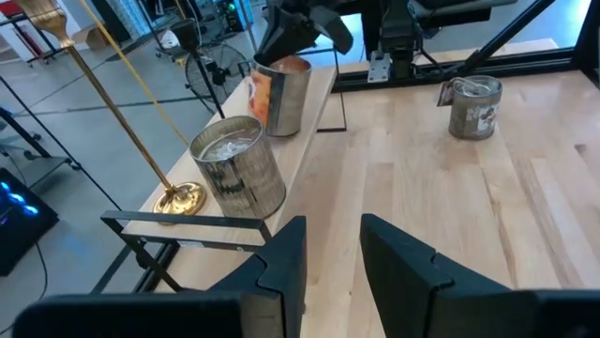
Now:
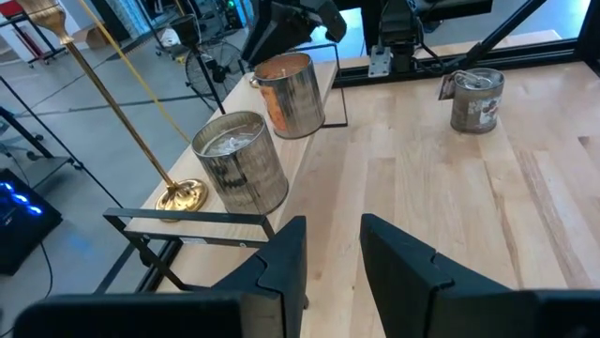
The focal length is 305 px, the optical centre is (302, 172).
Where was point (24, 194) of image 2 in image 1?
[21, 194]
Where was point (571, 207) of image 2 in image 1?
[567, 214]
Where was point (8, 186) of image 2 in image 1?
[5, 185]
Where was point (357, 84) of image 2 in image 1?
[356, 88]
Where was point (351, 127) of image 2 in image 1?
[349, 131]
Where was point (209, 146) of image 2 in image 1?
[207, 151]
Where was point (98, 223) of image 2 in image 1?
[95, 225]
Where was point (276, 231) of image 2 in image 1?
[274, 234]
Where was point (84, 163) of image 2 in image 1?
[82, 164]
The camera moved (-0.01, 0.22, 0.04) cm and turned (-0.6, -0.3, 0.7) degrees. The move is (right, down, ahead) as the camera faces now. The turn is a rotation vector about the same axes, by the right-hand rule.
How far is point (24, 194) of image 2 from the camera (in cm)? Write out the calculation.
Same point in image 1: (21, 194)
Lens distortion: small
Corrected for the turn = (21, 194) rotated by (0.6, 0.3, -0.7) degrees = (24, 194)
Shift in x = 24 − 24 = 0 px, too small to triangulate
Depth by eye ≈ 200.4 cm
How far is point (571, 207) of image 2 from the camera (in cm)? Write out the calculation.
Same point in image 1: (567, 214)
Lens distortion: small
Corrected for the turn = (567, 214) rotated by (0.6, 0.3, -0.7) degrees = (570, 208)
Shift in x = 570 − 571 = -1 px, too small to triangulate
Depth by eye ≈ 40.2 cm
